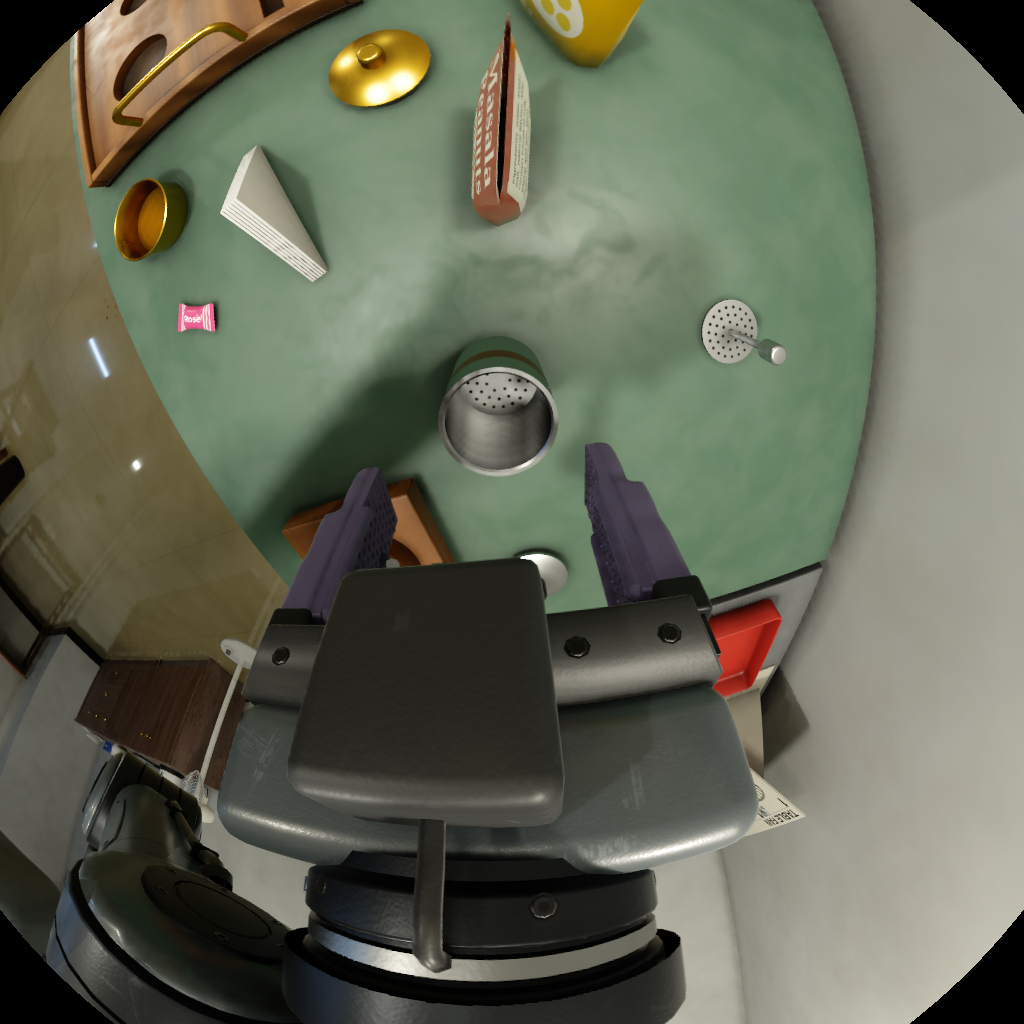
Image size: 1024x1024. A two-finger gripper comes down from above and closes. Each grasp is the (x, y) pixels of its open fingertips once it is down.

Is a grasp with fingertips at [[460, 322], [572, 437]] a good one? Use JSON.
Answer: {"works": true}

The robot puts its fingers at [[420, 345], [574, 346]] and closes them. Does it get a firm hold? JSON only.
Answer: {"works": false, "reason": "slips"}

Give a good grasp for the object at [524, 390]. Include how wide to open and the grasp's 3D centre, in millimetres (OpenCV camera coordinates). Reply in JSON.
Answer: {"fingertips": [[425, 403], [570, 401]], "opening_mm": 78, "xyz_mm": [-7, -59, 201]}

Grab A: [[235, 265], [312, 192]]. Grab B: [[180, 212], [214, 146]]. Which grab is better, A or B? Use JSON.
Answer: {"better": "A", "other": "misses"}

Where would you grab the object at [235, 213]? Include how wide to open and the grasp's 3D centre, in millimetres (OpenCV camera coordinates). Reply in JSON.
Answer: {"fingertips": [[229, 236], [293, 177]], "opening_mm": 51, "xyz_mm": [-138, -166, 135]}

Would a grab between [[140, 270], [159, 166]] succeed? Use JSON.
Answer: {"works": true}

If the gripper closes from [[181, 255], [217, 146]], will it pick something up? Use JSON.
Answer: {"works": false, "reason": "slips"}

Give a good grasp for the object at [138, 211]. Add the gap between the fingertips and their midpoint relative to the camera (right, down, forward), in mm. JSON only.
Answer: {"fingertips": [[155, 270], [172, 165]], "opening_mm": 81, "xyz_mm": [-246, -207, 136]}

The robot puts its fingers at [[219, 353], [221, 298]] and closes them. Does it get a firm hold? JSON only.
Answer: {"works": false, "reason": "slips"}

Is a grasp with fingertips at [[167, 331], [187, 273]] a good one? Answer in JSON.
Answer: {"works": false, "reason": "slips"}

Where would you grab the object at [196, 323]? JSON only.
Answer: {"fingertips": [[197, 344], [198, 290]]}

